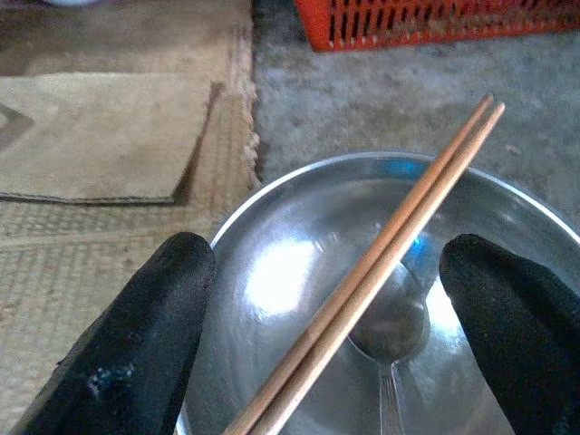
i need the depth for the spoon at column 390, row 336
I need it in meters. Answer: 0.165
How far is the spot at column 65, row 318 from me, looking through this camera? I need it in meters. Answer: 0.186
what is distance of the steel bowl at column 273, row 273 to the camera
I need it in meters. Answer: 0.164
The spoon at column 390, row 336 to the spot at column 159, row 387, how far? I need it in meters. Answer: 0.123
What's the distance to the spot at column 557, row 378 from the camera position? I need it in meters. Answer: 0.063
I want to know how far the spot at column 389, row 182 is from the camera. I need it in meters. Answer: 0.167
